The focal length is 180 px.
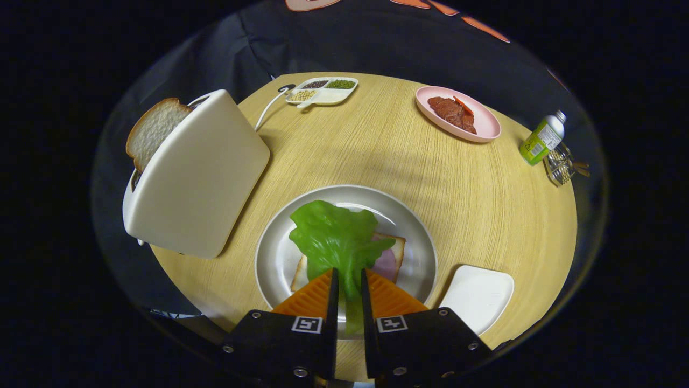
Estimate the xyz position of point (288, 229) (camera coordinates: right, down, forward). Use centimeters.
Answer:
(-7.5, 4.0, 20.5)

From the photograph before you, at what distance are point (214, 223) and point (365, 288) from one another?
200 mm

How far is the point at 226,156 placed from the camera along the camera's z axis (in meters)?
0.167

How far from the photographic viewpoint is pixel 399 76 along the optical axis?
0.441m

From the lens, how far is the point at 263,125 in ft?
1.064

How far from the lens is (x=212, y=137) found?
5.32 inches

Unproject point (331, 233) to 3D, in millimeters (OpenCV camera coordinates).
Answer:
(-16, 33, 155)

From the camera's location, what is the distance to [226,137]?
0.155 meters

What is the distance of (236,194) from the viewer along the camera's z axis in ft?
0.678

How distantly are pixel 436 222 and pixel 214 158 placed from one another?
11.32 inches

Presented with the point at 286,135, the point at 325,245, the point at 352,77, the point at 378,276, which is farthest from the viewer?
the point at 352,77

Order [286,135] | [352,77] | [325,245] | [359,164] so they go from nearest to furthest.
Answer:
[325,245] < [359,164] < [286,135] < [352,77]

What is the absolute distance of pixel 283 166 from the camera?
0.269 meters

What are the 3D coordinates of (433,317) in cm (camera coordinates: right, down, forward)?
(4.1, 6.5, 6.1)

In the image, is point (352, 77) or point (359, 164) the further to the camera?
point (352, 77)

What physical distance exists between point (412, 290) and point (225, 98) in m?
0.325

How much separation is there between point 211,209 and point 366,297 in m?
0.201

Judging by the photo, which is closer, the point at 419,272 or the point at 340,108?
the point at 419,272

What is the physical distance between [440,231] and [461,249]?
43 millimetres

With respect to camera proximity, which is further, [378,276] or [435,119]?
[435,119]

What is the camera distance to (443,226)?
0.211 metres

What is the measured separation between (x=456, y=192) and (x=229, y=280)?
0.374 metres

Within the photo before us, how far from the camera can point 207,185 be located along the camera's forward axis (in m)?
0.152
